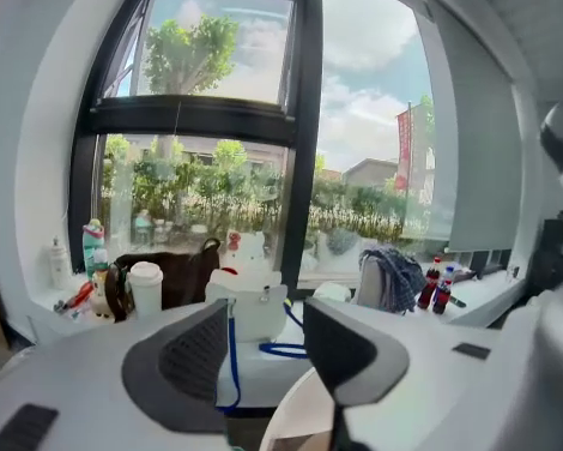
What's the distance to the spot at pixel <250, 320> from the camera position?
Answer:
From where the picture was taken, the spot at pixel <250, 320> is about 445 millimeters away.
distance from camera to the spot at pixel <194, 236>?
Answer:
The spot at pixel <194, 236> is at a depth of 736 millimeters.
Looking at this photo, what's the depth of the spot at pixel <318, 353>?
Answer:
Relative to the camera, the spot at pixel <318, 353> sits at a depth of 83 millimeters.
How far is the spot at pixel <315, 269> from me, looking through this camera?
Answer:
Relative to the camera, the spot at pixel <315, 269> sits at a depth of 876 millimeters.
From this vantage point, how far off is the spot at pixel <427, 230>?
Answer:
The depth at the spot at pixel <427, 230> is 873 millimeters.
depth of the spot at pixel <123, 126>
Answer:
The camera is separated from the spot at pixel <123, 126> by 479 millimeters.
Estimate how far from the lens the spot at pixel <170, 236> is.
Answer:
The spot at pixel <170, 236> sits 718 millimeters from the camera.
